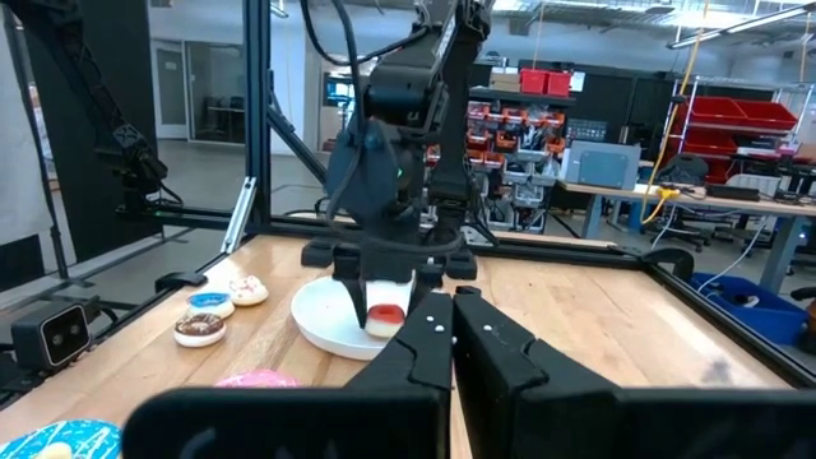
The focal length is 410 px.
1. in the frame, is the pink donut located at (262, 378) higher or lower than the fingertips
Lower.
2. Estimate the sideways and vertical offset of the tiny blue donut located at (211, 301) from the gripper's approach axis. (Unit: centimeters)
24.5 centimeters left and 18.8 centimeters down.
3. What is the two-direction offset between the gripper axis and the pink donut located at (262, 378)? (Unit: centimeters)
13.4 centimeters left and 17.7 centimeters down.
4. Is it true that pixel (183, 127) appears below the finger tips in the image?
No.
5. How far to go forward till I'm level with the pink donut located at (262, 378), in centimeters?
18.0 centimeters.
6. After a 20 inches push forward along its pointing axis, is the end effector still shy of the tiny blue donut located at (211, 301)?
No.
